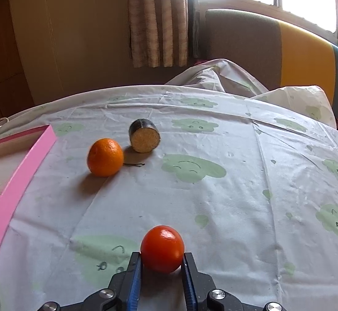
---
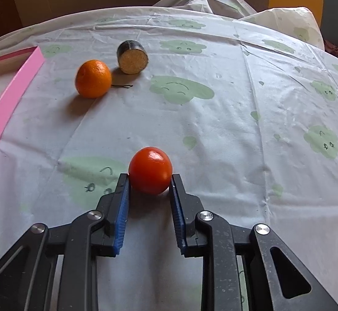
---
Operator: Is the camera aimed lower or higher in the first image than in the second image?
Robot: higher
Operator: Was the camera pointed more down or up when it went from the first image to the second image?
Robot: down
